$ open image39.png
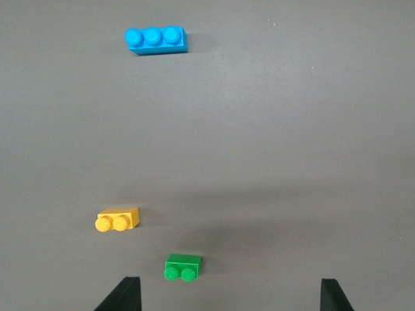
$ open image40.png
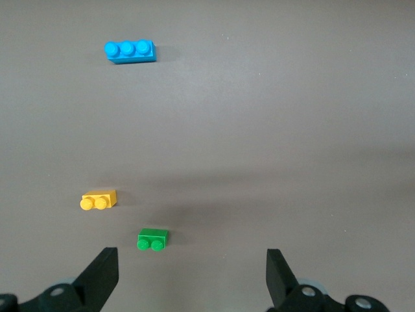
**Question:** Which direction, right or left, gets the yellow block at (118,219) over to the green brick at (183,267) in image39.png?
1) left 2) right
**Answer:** 2)

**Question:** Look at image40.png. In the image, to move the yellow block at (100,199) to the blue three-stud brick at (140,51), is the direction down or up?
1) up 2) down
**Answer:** 1)

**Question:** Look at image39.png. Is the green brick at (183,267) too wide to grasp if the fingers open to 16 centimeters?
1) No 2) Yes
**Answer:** 1)

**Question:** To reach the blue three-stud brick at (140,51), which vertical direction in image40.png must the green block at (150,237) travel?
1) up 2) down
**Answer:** 1)

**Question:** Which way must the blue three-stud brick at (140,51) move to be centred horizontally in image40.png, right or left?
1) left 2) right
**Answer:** 2)

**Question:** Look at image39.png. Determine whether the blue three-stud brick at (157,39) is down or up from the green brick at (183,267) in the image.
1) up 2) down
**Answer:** 1)

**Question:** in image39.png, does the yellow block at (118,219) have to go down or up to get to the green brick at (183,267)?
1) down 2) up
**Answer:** 1)

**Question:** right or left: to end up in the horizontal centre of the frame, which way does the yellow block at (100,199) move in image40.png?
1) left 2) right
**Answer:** 2)

